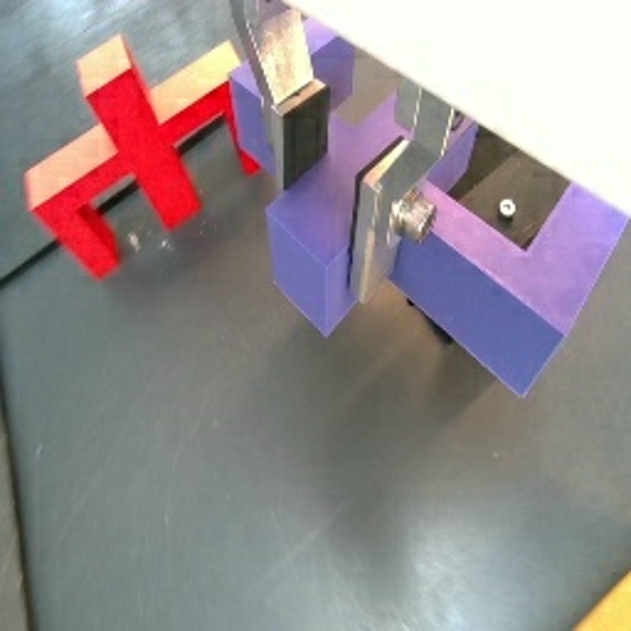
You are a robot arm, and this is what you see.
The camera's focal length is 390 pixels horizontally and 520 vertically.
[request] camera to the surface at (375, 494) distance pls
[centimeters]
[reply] 21.8
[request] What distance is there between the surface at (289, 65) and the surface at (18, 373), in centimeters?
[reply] 27.6
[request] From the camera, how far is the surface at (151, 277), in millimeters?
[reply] 297
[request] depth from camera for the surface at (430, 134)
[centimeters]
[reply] 10.8
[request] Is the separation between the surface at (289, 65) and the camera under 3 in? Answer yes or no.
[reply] No
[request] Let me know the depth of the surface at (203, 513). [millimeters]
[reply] 230
